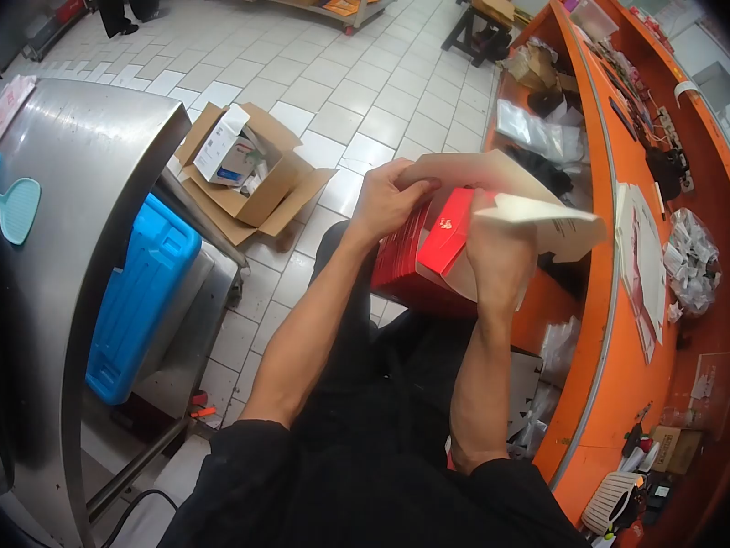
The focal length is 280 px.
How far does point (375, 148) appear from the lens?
1.190m

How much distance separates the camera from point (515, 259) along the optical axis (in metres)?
0.251

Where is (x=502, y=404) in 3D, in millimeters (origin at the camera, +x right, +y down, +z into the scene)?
(162, 153, 275)

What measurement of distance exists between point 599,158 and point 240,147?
1009mm

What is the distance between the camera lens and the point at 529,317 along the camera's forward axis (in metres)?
0.926

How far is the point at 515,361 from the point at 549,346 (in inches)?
8.07

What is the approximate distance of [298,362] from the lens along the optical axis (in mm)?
312

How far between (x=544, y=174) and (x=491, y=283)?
127.4 centimetres

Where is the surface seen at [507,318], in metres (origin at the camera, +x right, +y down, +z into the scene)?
(0.148, 0.047, 0.264)

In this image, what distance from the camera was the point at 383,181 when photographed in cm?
33.5

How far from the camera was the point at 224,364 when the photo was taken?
2.766ft

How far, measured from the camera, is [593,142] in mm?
484

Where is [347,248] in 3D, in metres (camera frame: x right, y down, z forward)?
(-0.021, -0.031, 0.336)

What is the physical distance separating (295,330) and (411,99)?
1404 millimetres

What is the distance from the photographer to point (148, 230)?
1.697ft

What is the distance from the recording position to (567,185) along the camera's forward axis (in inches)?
46.22
